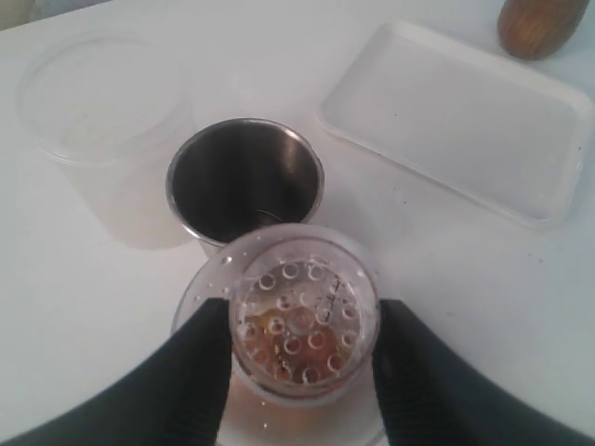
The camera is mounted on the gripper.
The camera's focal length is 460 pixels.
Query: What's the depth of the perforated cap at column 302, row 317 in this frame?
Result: 4.2 inches
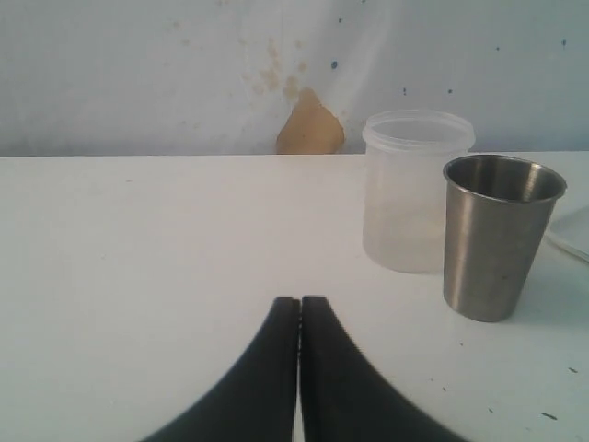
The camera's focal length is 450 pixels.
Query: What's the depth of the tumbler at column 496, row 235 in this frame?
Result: 12.7 inches
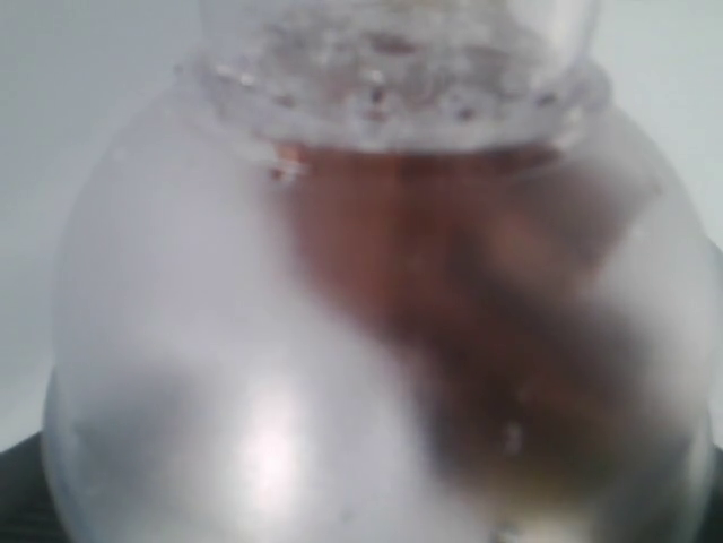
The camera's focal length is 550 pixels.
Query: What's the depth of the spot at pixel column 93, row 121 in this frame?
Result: 12.7 inches
